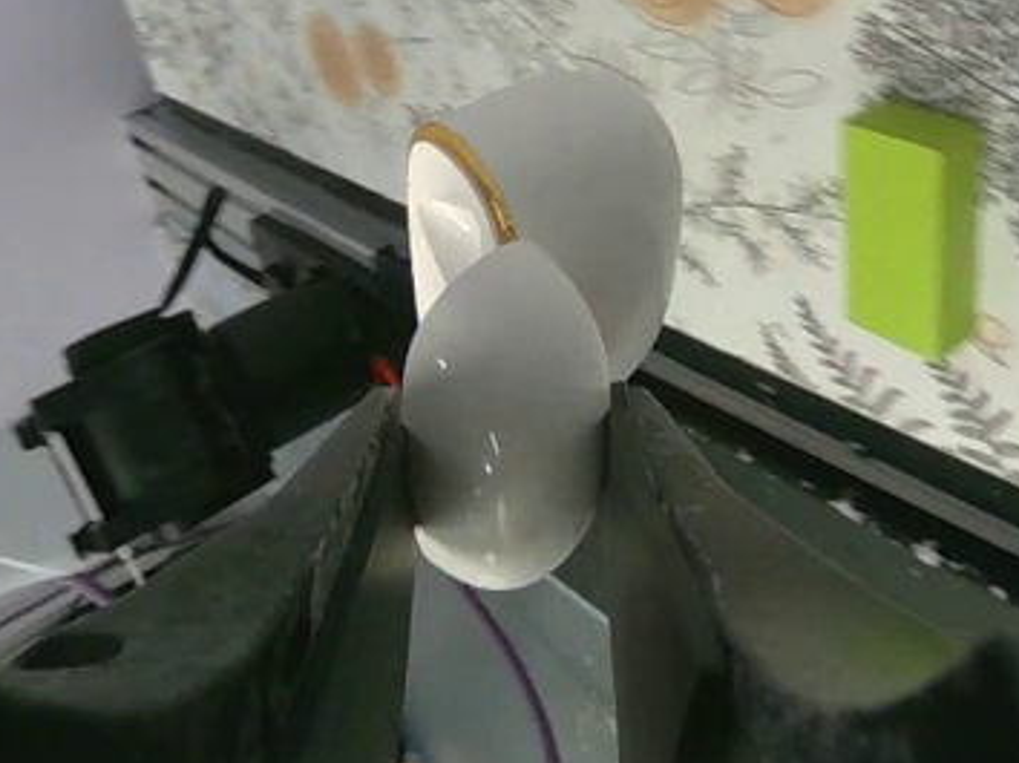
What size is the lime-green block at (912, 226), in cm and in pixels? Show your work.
True size ≈ 5.2 cm
Edge pixels: (912, 107), (912, 349)
Size in pixels = 349 - 107 = 242 px
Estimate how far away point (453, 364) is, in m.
0.127
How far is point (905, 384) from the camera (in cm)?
29.0
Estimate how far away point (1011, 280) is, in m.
0.250
